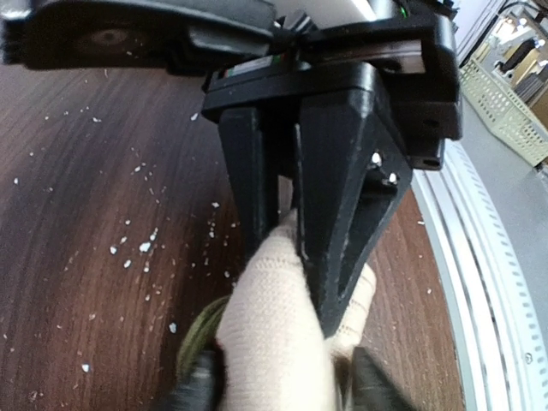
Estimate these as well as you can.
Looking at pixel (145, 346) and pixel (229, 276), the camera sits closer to pixel (145, 346).
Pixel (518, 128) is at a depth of 41.8 cm.
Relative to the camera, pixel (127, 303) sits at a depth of 10.5 cm.
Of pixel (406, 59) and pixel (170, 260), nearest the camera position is pixel (406, 59).
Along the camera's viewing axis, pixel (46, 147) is 12.9 cm out.
